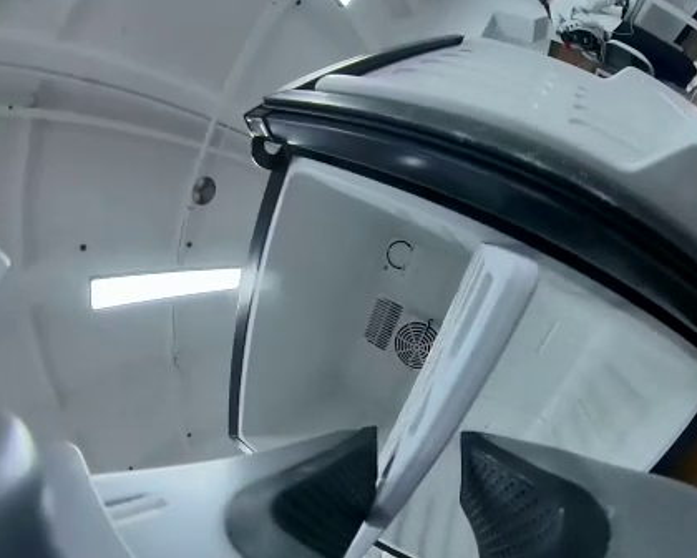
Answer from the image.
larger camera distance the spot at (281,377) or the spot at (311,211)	the spot at (281,377)
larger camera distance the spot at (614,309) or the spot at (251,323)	the spot at (251,323)
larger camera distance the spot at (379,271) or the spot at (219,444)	the spot at (219,444)
